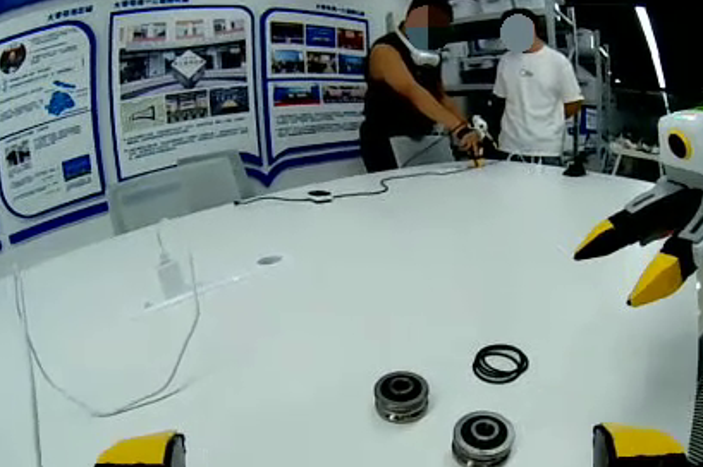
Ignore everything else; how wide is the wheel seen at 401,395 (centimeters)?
3.9 centimeters
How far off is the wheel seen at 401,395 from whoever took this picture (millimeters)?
255 millimeters
